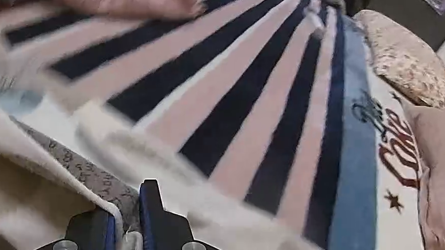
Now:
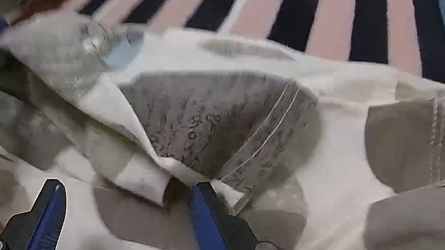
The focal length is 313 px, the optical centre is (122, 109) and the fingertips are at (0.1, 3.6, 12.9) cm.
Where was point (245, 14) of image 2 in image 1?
[166, 118]
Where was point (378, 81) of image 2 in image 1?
[267, 233]
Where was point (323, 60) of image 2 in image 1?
[221, 193]
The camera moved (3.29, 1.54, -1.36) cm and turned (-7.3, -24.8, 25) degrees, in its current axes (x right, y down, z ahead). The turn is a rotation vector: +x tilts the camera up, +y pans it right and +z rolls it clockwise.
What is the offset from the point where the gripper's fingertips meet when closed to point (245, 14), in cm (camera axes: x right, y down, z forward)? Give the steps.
In image 1: (166, 118)
Lens distortion: too large to triangulate
Estimated depth ≈ 24.0 cm
Right of the camera ≈ 10.3 cm
Down from the camera ≈ -7.9 cm
Offset = (right, down, depth) - fingertips = (10.3, -7.9, 24.0) - (0.1, 3.6, 12.9) = (10.2, -11.5, 11.1) cm
Between the fingers? no
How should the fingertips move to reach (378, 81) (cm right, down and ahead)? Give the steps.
In image 1: (267, 233)
Lens distortion: too large to triangulate
Estimated depth ≈ 14.4 cm
Right of the camera ≈ 15.7 cm
Down from the camera ≈ -1.7 cm
Offset = (right, down, depth) - fingertips = (15.7, -1.7, 14.4) - (0.1, 3.6, 12.9) = (15.6, -5.3, 1.5) cm
Between the fingers? no
